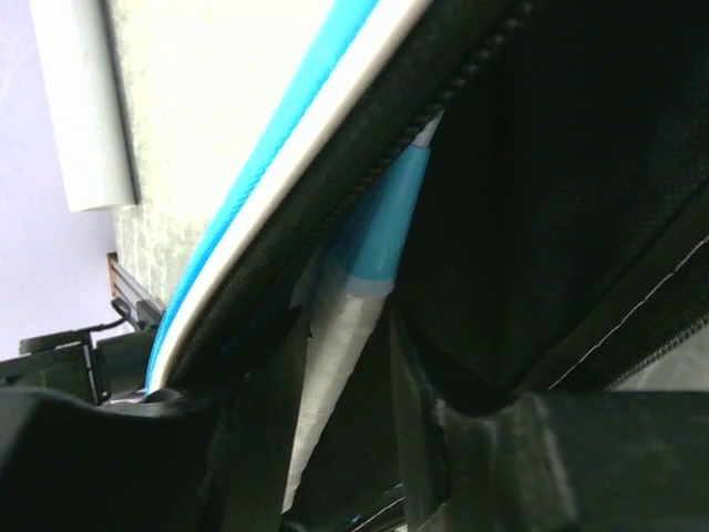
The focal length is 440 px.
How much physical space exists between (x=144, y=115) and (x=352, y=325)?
40.7 cm

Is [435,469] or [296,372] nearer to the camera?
[435,469]

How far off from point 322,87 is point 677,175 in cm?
8.6

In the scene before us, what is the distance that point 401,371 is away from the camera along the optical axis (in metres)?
0.110

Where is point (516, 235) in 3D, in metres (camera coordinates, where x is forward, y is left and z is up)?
(0.132, -0.047, 0.009)

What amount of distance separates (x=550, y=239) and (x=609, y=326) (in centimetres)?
2.8

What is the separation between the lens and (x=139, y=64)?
1.369ft

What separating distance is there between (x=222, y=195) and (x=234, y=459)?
0.856 feet

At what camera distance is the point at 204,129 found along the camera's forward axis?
0.316m

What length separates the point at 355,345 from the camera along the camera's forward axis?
129 millimetres

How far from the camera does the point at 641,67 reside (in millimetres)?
101

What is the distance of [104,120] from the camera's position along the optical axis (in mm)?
468

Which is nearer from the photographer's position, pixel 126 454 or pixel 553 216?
pixel 126 454

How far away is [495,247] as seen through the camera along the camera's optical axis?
0.138m

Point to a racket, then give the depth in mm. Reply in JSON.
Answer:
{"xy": [330, 388], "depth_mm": 139}

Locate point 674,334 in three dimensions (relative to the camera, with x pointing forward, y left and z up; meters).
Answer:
(0.105, -0.076, -0.017)

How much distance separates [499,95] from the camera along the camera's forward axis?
0.129m

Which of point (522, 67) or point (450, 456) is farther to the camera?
point (522, 67)
